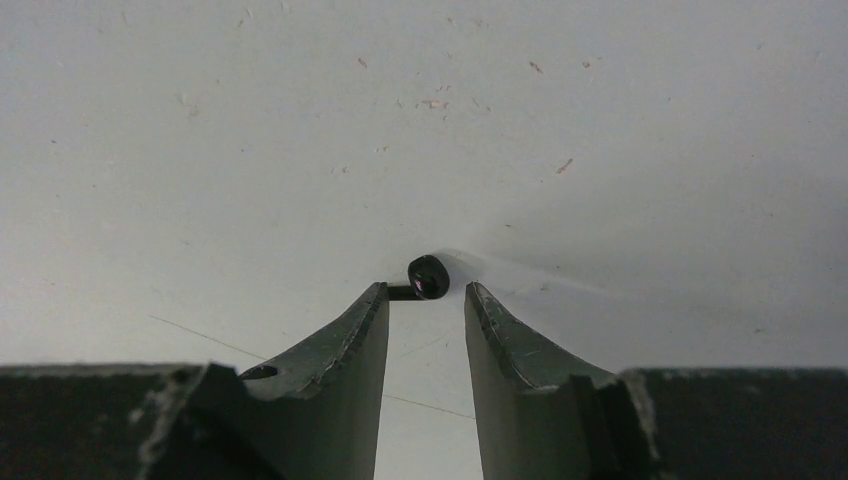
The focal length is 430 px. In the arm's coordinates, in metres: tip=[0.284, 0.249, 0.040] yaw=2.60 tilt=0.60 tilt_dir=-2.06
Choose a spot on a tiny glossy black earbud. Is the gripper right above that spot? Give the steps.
Tiny glossy black earbud: pixel (428, 285)
Going straight down, the gripper lands at: (428, 269)
Error right in the image ≈ 0.001 m
Error up in the image ≈ -0.007 m
Image right, in the arm's axes = (cos(yaw), sin(yaw)) = (cos(2.60), sin(2.60)) = (-0.857, 0.516)
Image up, in the arm's axes = (-sin(yaw), cos(yaw)) = (-0.516, -0.857)
Move = error right × image right + error up × image up = 0.001 × (-0.857, 0.516) + (-0.007) × (-0.516, -0.857) = (0.003, 0.007) m
New position = tip + move = (0.284, 0.249) + (0.003, 0.007) = (0.287, 0.256) m
Distance to move = √(0.003² + 0.007²) = 0.008 m
Lined up (within 0.02 m)? 0.008 < 0.02, so yes
